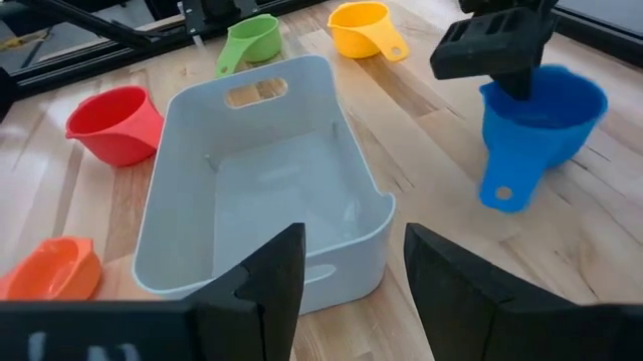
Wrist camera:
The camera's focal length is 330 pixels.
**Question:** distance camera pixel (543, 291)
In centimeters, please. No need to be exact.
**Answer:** 6cm

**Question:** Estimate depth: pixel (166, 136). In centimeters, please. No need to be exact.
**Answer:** 24cm

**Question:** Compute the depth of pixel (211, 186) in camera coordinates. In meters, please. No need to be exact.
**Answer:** 0.30m

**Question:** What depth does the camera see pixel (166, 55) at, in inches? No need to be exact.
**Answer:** 22in

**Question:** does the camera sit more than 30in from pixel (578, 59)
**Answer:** No

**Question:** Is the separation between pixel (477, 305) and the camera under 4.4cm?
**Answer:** No

